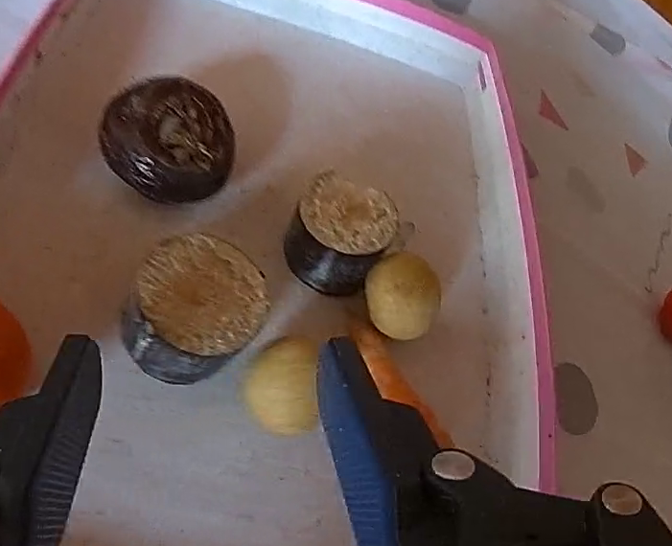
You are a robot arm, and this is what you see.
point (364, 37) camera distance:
26 centimetres
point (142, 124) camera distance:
17 centimetres
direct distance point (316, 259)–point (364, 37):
13 centimetres
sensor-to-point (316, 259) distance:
18 centimetres
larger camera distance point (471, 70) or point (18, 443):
point (471, 70)
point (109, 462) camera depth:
14 centimetres
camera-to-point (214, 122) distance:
18 centimetres
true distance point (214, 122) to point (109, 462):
11 centimetres
